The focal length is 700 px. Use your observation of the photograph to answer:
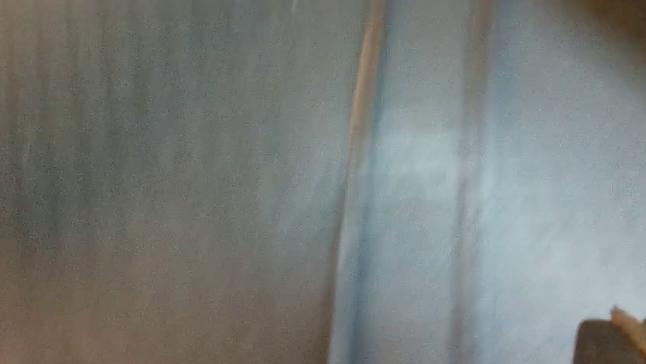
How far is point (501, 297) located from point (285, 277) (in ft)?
0.242

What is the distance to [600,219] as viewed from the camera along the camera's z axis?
237 mm

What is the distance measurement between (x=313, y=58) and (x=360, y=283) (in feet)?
0.268

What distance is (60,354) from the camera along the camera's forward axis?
241mm

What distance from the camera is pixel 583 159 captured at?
0.790 ft

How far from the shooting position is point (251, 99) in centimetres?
25.1

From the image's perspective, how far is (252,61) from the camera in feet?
0.832

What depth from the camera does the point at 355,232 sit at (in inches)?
9.52

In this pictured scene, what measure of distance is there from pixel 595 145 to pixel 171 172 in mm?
149

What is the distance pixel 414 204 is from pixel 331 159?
0.108 feet

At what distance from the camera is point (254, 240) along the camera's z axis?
0.243 m

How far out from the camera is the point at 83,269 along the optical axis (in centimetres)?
24.5

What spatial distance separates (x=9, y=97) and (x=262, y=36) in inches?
3.58

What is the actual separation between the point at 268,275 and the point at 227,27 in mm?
90

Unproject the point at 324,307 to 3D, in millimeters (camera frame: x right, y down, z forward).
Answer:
(1, 43, 238)

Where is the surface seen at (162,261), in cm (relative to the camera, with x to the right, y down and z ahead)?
(-5.4, 2.7, 24.4)

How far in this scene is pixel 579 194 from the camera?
23.9 cm

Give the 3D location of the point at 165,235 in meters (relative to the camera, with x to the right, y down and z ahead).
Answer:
(-0.054, 0.018, 0.245)
